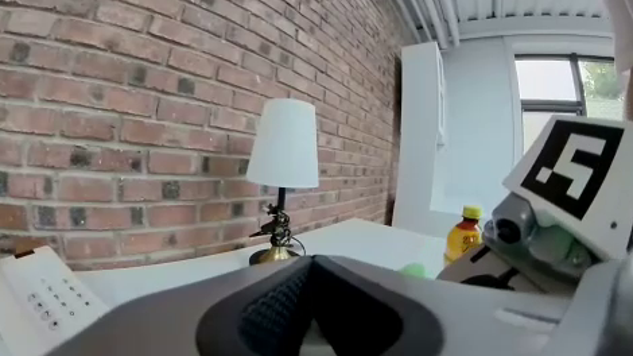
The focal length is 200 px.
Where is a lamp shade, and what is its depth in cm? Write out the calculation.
Location: (283, 161)
Edge pixels: (282, 99), (282, 186)
Apparent span = 186 − 99 = 87 px
Physical span ≈ 17.4 cm
Depth = focal length × physical span / apparent span = 200 × 17.4 / 87 = 40.0 cm
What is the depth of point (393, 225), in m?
1.39
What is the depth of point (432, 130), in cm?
126.8
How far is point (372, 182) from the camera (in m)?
1.22
